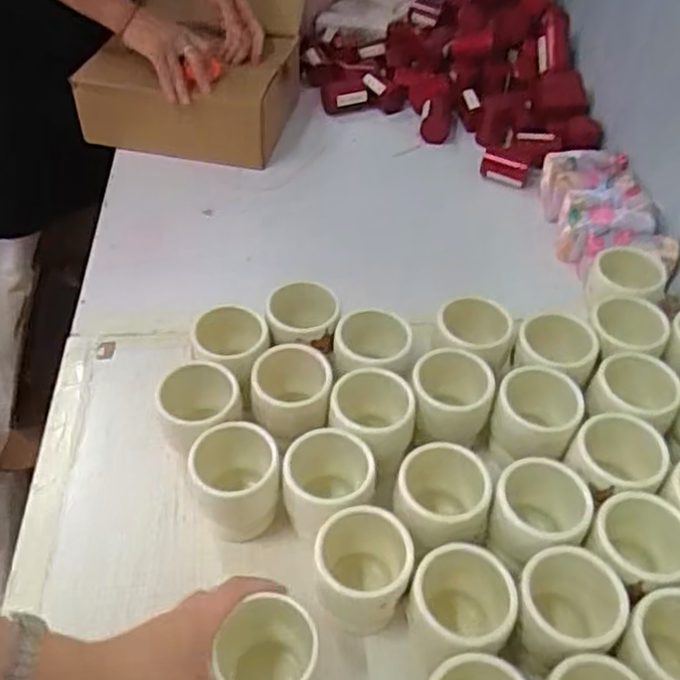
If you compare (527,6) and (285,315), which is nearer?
(285,315)

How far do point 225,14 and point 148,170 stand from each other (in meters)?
0.254

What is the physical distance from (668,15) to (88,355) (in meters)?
0.789

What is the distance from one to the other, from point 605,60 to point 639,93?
0.096 m

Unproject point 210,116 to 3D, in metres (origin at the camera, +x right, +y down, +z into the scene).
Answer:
(-0.175, -0.302, 0.955)

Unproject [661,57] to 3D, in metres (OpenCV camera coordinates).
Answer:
(0.393, -0.346, 0.877)

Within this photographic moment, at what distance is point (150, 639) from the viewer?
0.467 m

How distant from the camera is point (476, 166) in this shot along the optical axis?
98.5cm

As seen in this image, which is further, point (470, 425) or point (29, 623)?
point (470, 425)

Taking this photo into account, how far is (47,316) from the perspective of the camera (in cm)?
135.1

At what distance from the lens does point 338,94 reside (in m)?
1.072

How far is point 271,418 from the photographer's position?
2.058 feet

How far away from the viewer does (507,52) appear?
1077mm

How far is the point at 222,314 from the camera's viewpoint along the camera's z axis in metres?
0.714

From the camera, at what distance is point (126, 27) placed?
3.007 ft

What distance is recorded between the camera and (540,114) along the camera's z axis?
102.3 centimetres

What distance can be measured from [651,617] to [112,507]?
463 millimetres

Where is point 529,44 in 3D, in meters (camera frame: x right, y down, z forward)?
(0.285, -0.445, 1.076)

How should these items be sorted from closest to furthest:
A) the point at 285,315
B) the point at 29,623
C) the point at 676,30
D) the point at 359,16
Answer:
the point at 29,623 < the point at 285,315 < the point at 676,30 < the point at 359,16

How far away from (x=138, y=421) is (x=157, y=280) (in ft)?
0.906

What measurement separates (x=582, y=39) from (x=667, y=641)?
0.865 meters

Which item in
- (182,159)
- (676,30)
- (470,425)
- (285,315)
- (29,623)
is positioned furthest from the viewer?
(182,159)
